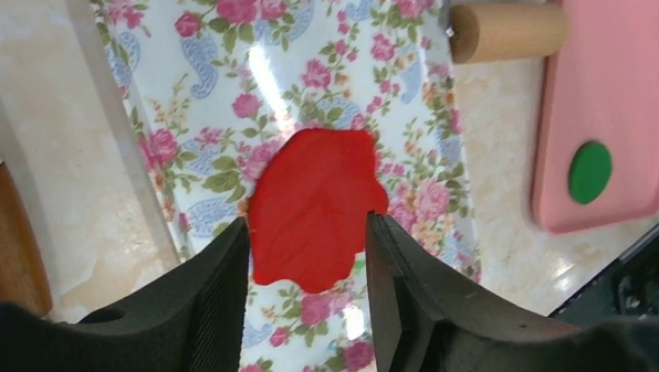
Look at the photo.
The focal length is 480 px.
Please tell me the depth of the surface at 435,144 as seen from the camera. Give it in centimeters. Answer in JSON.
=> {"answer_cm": 35.9}
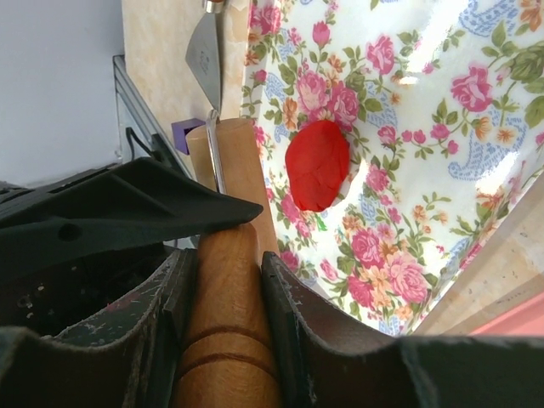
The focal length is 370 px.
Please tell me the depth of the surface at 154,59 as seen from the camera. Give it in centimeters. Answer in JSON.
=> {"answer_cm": 50.4}
